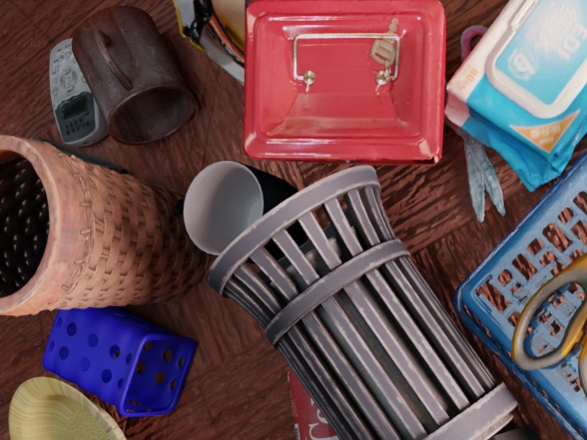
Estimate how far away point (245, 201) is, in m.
0.805
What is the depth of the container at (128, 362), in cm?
90.7
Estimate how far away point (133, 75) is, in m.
0.844
